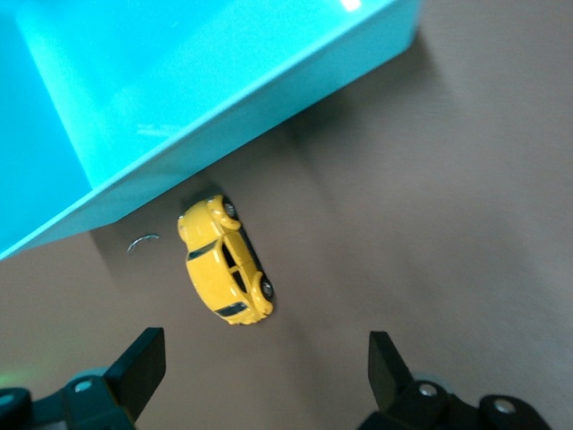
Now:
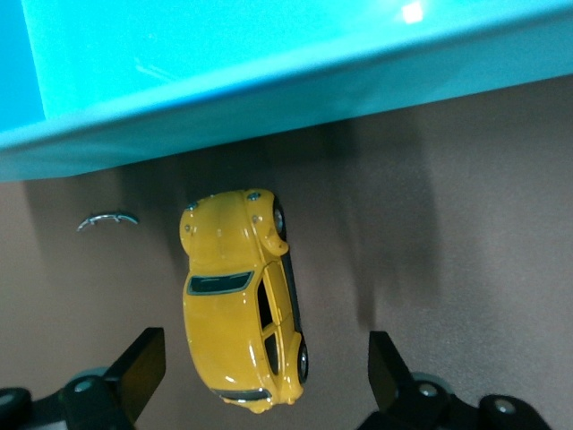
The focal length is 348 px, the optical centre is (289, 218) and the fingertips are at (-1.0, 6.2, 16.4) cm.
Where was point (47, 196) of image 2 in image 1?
[105, 237]
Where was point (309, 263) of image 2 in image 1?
[258, 230]
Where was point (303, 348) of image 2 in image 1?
[265, 280]
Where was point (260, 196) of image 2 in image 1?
[214, 198]
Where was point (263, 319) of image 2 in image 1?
[229, 263]
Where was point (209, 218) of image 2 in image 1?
[190, 218]
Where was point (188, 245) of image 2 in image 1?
[184, 237]
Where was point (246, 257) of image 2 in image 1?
[213, 233]
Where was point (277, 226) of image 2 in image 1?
[228, 212]
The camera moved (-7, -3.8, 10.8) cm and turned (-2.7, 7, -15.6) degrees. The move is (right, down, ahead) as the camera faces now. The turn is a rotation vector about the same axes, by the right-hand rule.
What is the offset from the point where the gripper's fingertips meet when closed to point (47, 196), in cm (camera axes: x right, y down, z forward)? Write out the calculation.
Same point in image 1: (105, 237)
Lens distortion: small
With the camera's turn undone = (105, 237) rotated by (2.7, -7, 15.6) degrees = (51, 161)
Disparity in y = 161 − 196 = -35 px
Pixels from centre = 161 − 218 = -57 px
Depth = (focal length × move down − pixels from centre × move ahead) ÷ disparity = (348 × (-3.8) − (-57) × 10.8) ÷ (-35) = (-1322.4 − (-615.6)) ÷ (-35) = -706.8 ÷ (-35) = 20.2 cm
Right of the camera ≈ -14.3 cm
Down from the camera ≈ -1.3 cm
Offset = (right, down, depth) − fingertips = (-14.3, -1.3, 20.2) − (-1.0, 6.2, 16.4) = (-13.3, -7.5, 3.8) cm
Would closing now pinch that exact spot? no
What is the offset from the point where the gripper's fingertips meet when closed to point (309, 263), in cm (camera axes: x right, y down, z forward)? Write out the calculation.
Same point in image 1: (258, 230)
Lens distortion: small
With the camera's turn undone = (258, 230) rotated by (2.7, -7, 15.6) degrees = (215, 199)
Disparity in x = 215 − 309 = -94 px
Pixels from centre = 215 − 289 = -74 px
Depth = (focal length × move right − pixels from centre × move ahead) ÷ disparity = (348 × (-7) − (-74) × 10.8) ÷ (-94) = (-2436 − (-799.2)) ÷ (-94) = -1636.8 ÷ (-94) = 17.4 cm
Right of the camera = (x − centre x) × depth ÷ focal length = (309 − 289) × 17.4 ÷ 348 = 1.0 cm
Down from the camera = (y − centre y) × depth ÷ focal length = (263 − 218) × 17.4 ÷ 348 = 2.2 cm
Offset = (right, down, depth) − fingertips = (1.0, 2.2, 17.4) − (-1.0, 6.2, 16.4) = (2.0, -4.0, 1.0) cm
Would closing now pinch that exact spot? no
